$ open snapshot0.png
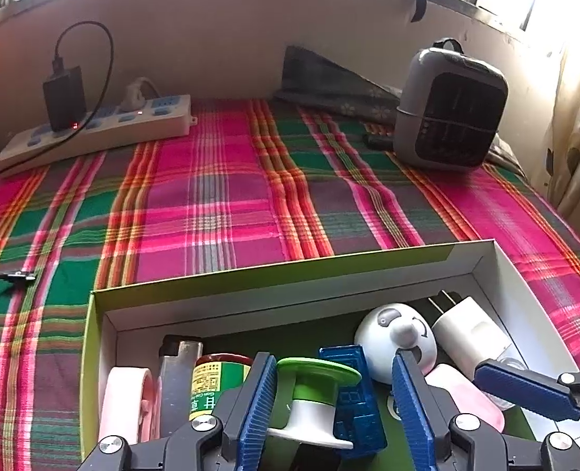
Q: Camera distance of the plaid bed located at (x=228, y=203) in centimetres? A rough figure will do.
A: 25 cm
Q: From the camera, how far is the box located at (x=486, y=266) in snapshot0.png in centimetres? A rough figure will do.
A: 19 cm
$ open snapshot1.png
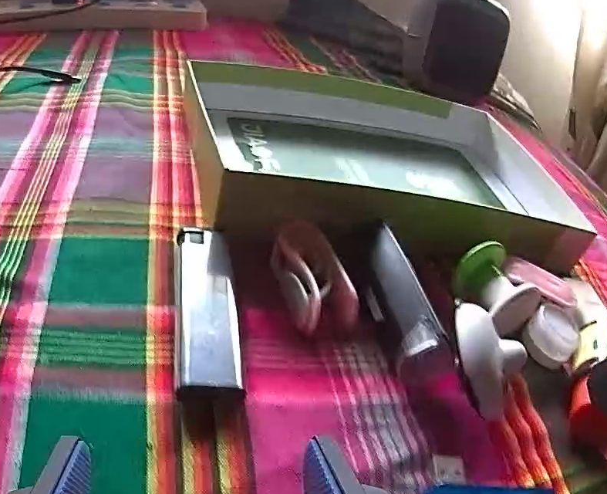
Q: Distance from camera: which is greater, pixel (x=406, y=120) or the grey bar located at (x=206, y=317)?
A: Pixel (x=406, y=120)
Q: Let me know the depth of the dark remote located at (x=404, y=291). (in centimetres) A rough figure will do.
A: 17 cm
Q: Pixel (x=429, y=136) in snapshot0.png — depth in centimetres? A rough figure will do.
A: 29 cm
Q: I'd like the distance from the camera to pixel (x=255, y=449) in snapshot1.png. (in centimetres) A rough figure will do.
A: 13 cm
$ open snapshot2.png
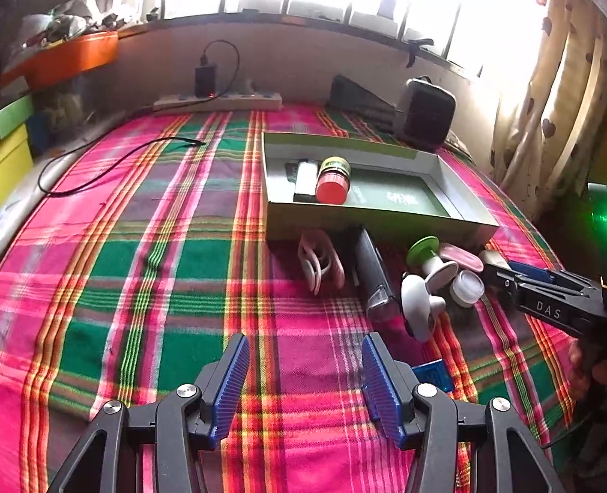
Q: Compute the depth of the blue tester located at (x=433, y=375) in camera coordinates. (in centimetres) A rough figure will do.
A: 12 cm
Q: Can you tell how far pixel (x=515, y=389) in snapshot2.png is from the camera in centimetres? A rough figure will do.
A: 13 cm
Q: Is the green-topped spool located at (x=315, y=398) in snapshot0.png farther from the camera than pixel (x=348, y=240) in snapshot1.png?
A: No
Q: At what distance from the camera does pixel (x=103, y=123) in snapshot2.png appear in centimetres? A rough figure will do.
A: 40 cm
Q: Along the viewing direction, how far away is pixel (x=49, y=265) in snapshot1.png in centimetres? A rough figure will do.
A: 17 cm
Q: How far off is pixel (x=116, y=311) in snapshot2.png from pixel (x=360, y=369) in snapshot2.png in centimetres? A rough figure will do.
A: 16 cm
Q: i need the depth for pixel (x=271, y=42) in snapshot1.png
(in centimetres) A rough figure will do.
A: 51 cm
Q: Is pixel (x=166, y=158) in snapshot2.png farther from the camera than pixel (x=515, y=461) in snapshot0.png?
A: Yes
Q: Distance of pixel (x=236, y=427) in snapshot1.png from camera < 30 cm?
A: Yes
